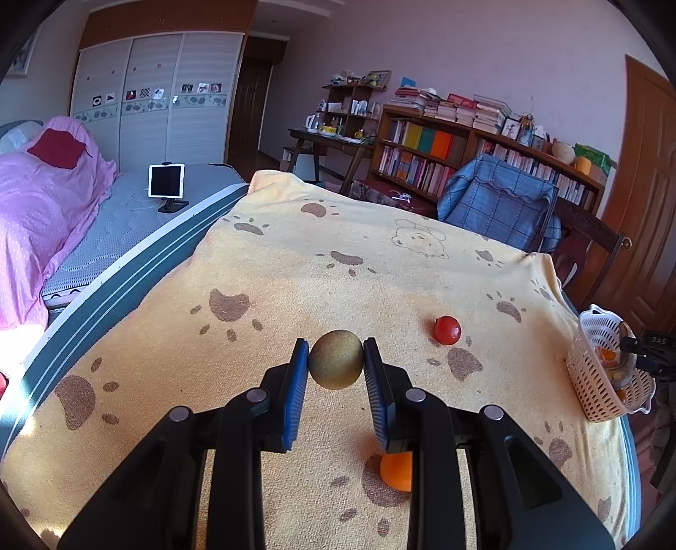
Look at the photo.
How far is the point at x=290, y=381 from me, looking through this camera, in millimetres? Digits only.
83

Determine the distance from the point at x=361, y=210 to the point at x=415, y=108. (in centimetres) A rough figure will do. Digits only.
153

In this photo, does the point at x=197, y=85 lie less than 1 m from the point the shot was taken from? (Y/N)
N

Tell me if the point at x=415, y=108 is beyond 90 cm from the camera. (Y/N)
Y

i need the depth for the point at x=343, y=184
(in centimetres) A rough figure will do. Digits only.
196

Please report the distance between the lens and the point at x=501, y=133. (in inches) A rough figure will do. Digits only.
42

